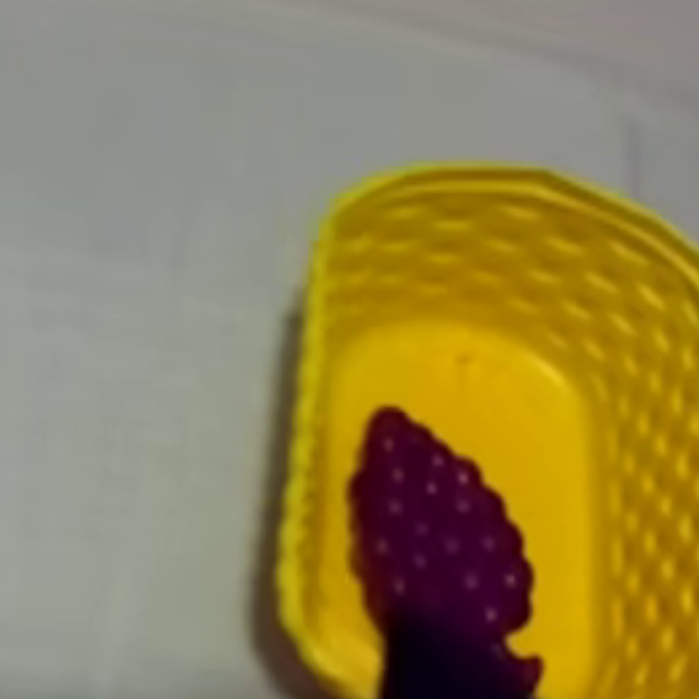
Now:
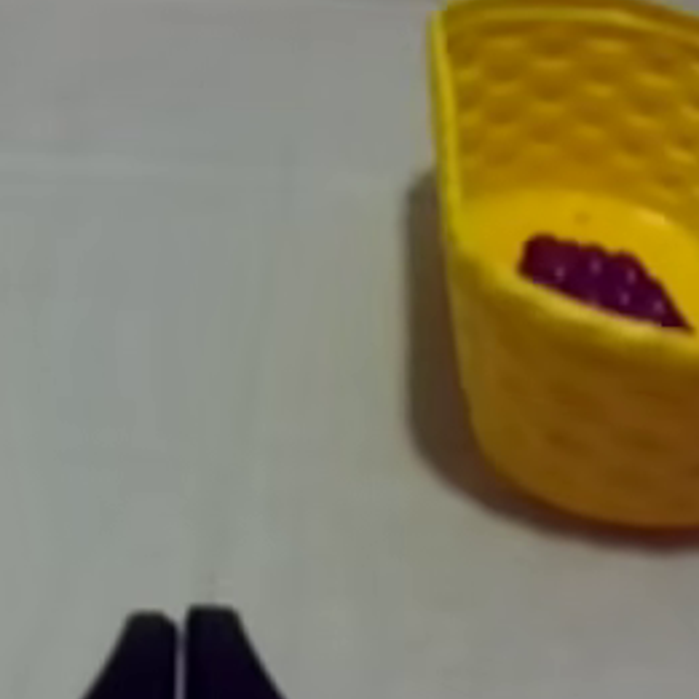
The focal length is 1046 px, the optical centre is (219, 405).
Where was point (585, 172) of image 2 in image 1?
[477, 306]
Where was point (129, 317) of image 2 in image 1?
[2, 475]
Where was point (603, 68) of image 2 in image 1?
[512, 230]
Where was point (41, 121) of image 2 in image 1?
out of view
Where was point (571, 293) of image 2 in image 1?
[419, 520]
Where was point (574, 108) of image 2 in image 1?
[473, 257]
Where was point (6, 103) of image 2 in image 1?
out of view
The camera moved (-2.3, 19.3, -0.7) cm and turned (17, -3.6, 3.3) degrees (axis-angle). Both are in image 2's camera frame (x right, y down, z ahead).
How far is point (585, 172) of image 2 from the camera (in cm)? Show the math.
Match in image 1: (477, 306)
Lens distortion: too large to triangulate
Estimated depth ≈ 45.7 cm
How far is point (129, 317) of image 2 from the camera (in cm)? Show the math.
Match in image 1: (2, 475)
Lens distortion: small
Corrected for the turn = (2, 475) rotated by (-17, 3.6, -3.3) degrees = (72, 812)
Shift in y = 812 - 317 = 495 px
Pixels from centre = 812 - 405 = 407 px
Depth = (focal length × move down - pixels from centre × move ahead) / shift = (1046 × 19.3 - 407 × (-0.7)) / 495 = (20187.8 - (-284.9)) / 495 = 20472.7 / 495 = 41.4 cm
